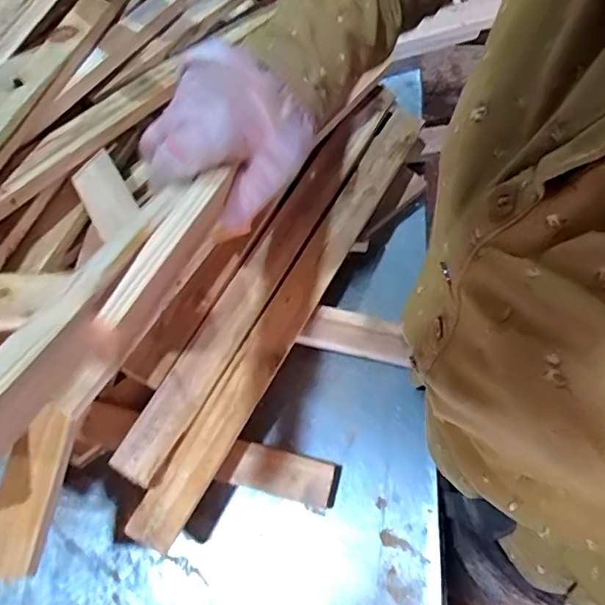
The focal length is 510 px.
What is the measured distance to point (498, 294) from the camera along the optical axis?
8.11 inches

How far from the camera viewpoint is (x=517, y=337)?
19.8cm

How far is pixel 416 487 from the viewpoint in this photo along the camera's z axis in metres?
0.49

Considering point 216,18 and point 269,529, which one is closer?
point 269,529

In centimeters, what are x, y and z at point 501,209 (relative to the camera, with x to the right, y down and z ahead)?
(7.9, -3.7, 20.4)

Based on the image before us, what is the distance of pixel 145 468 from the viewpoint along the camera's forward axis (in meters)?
0.42

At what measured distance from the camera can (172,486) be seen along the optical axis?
42.6 cm

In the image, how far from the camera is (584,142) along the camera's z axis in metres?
0.18

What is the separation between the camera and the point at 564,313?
0.18m

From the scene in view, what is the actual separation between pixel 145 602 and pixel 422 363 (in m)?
0.35

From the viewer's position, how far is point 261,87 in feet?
1.01

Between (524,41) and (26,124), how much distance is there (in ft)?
1.33

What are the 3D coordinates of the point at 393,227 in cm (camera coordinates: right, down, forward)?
(10.5, -8.7, 59.4)

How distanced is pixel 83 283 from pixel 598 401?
0.21 metres

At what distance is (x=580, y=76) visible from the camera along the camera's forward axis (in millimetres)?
198

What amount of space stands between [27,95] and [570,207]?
0.46 metres

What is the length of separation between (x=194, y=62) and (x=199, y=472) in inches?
12.43

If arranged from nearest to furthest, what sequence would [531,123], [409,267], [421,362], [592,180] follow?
[592,180], [531,123], [421,362], [409,267]

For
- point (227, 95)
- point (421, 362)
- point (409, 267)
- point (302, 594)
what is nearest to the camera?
point (227, 95)

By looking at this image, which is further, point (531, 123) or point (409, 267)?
point (409, 267)

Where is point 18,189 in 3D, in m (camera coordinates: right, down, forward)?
(-0.234, -0.094, 0.423)

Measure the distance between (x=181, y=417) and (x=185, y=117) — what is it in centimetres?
25.4

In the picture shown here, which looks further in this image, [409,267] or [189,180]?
[409,267]
